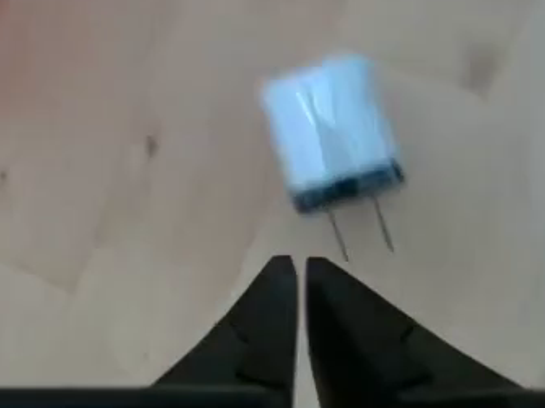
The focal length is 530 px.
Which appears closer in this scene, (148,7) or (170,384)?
(170,384)

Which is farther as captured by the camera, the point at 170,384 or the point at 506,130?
the point at 506,130

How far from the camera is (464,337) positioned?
0.15m

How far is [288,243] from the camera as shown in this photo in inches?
6.15

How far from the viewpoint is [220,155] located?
15.5 centimetres

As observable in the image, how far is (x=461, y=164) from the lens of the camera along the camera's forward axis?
150 millimetres

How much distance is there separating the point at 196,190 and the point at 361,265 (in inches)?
2.10

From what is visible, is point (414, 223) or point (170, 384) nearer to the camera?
point (170, 384)

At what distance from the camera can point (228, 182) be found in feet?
0.51

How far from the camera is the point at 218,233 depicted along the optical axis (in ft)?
0.52

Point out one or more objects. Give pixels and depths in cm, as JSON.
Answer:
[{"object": "white charger", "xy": [334, 134], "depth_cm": 12.7}]

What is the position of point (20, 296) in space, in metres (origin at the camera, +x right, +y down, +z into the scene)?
(-0.081, 0.030, 0.165)

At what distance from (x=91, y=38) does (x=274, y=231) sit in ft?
0.26

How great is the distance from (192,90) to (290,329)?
98 mm

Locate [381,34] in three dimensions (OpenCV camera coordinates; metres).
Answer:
(0.030, -0.048, 0.148)

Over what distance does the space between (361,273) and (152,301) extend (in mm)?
64

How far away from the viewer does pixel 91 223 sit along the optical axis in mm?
161

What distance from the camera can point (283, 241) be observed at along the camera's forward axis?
0.16m
